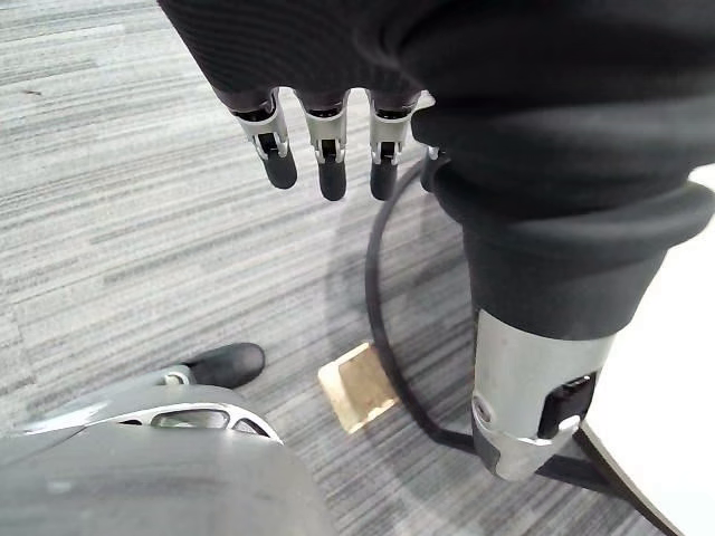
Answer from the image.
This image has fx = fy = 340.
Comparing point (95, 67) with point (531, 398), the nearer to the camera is point (531, 398).
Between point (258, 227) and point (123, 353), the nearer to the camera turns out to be point (123, 353).
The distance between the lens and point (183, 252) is 21.1 inches.
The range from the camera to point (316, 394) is 20.6 inches.
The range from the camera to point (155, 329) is 19.6 inches.
